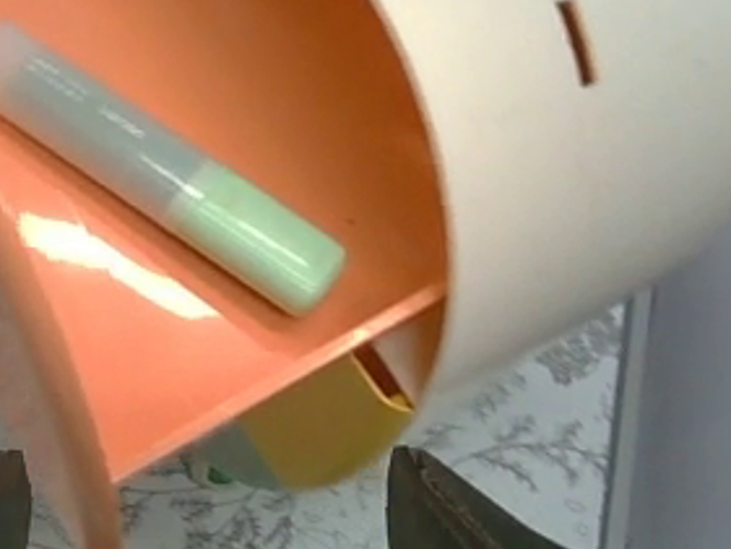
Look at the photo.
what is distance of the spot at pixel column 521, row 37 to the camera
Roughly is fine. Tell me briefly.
Close to 10 inches.
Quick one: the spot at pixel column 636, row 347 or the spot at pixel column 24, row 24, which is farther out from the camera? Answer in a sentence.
The spot at pixel column 636, row 347 is more distant.
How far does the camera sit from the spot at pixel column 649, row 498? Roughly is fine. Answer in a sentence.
The depth is 22 inches.
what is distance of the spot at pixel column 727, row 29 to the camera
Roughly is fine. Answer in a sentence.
The spot at pixel column 727, row 29 sits about 12 inches away.
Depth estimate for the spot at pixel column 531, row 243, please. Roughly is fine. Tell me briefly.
Roughly 11 inches.
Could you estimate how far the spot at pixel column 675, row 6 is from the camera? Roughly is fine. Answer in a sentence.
That's 12 inches.
